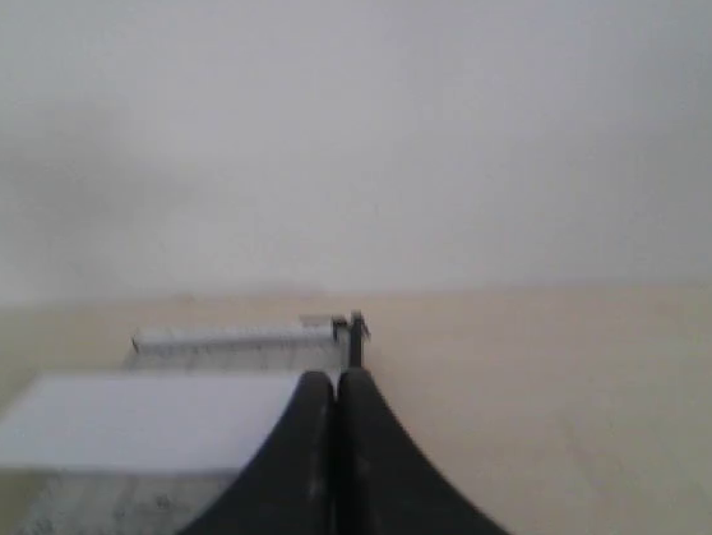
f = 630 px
- pixel of the paper: (x=125, y=419)
